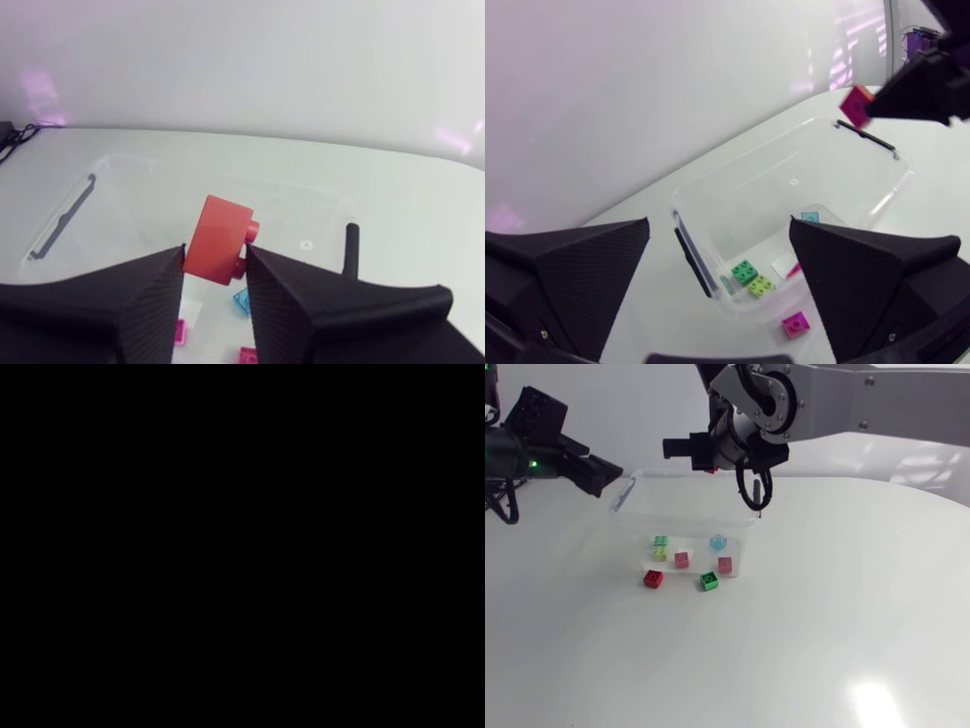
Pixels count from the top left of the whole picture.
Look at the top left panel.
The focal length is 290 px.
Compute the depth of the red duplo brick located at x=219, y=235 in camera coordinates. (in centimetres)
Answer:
11.1 centimetres, roughly.
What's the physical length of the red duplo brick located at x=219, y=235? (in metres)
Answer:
0.033 metres or so.
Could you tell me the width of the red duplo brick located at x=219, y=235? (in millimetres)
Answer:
I'd estimate 20 millimetres.
